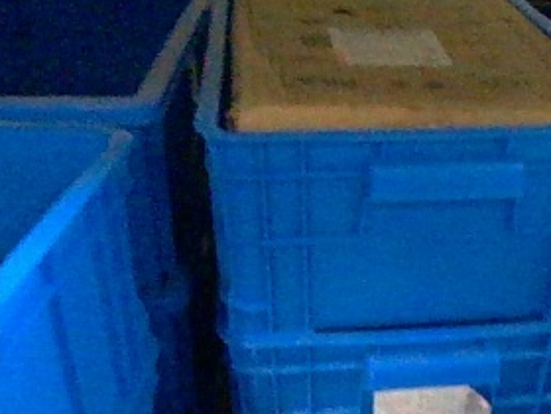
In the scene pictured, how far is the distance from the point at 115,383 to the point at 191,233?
0.193 m

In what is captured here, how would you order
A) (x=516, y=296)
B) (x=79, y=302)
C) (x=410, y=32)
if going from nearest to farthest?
(x=79, y=302)
(x=516, y=296)
(x=410, y=32)

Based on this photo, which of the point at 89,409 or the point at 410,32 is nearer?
the point at 89,409

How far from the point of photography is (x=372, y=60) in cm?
68.9

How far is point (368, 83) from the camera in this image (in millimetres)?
635

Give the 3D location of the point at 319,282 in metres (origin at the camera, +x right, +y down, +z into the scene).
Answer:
(0.032, 0.055, 0.574)

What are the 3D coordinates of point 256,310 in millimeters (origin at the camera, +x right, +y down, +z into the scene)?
(-13, 76, 579)

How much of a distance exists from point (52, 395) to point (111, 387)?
0.290 feet

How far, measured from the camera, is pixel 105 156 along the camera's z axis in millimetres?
496

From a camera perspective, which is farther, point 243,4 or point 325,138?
point 243,4

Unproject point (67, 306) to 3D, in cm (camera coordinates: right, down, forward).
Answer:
(-10.9, 5.4, 43.3)

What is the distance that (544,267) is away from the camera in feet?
1.891

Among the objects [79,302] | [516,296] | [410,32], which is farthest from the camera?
[410,32]

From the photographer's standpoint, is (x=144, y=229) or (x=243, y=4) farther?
(x=243, y=4)

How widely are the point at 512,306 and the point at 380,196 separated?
148 mm

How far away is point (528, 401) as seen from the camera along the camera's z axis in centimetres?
62.5

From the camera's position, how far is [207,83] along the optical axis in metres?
0.620

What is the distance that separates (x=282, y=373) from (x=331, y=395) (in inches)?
1.83

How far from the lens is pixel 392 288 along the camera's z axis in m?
0.579

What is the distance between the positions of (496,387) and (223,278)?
235mm

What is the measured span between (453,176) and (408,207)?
0.041m

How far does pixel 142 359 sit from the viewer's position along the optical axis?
55.9cm

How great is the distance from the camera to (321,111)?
55.2 centimetres
